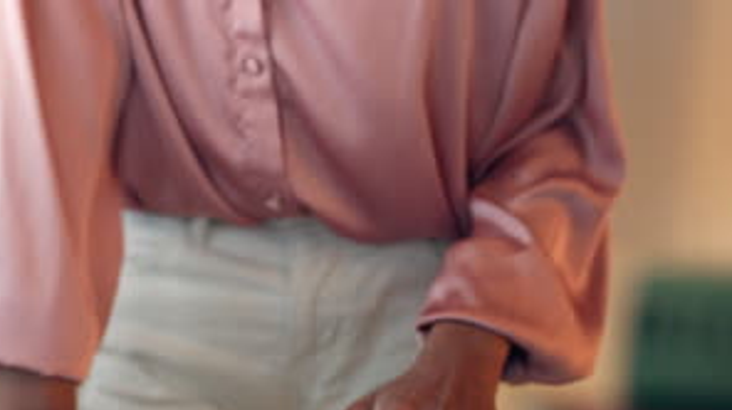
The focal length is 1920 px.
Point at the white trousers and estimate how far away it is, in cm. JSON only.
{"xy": [248, 344], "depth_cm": 174.7}
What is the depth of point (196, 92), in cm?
172.8
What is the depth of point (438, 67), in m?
1.695
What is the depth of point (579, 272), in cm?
168.5
